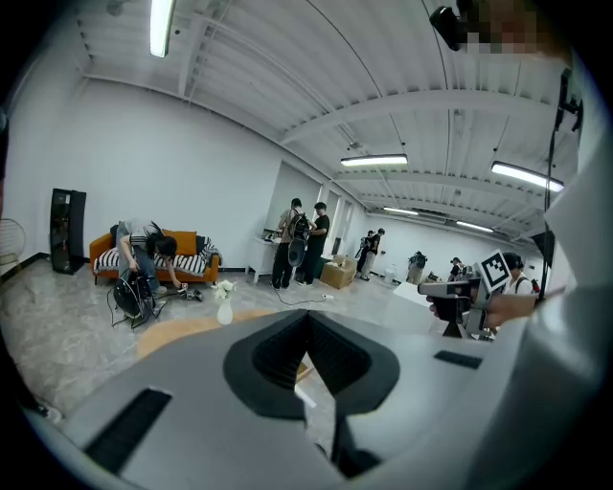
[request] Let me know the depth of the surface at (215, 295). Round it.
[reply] 29 in.
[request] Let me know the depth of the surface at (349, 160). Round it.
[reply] 90 in.
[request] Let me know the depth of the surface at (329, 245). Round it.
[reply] 193 in.
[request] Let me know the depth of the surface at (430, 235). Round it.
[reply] 173 in.
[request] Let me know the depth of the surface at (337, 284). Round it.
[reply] 128 in.
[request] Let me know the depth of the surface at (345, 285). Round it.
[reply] 138 in.
